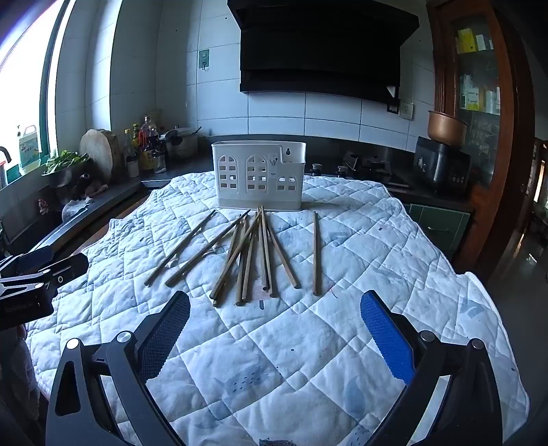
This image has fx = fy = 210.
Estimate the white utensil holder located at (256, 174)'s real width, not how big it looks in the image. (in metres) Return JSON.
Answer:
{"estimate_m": 0.186}
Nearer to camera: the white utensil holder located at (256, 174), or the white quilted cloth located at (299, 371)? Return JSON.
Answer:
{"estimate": "white quilted cloth"}
